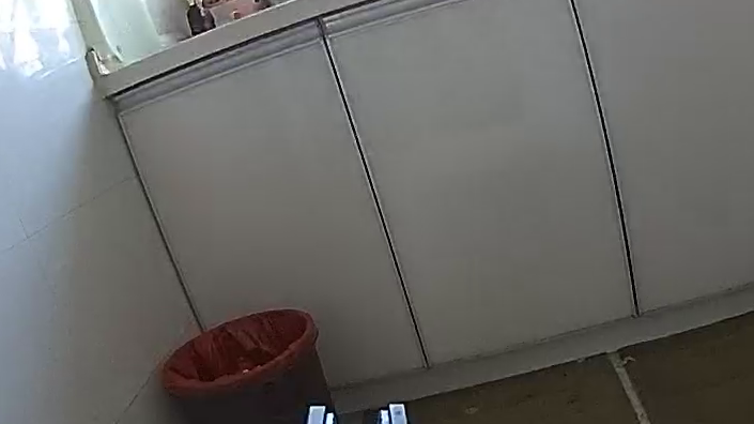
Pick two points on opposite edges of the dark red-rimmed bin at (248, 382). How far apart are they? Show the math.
True size ~ 22.5 cm
Opposite edges: (187, 420), (322, 372)
Size in pixels = sqrt((322 - 187)**2 + (420 - 372)**2) = 143 px
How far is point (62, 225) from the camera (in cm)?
89.7
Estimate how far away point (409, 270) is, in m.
1.158
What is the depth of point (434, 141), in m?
1.065
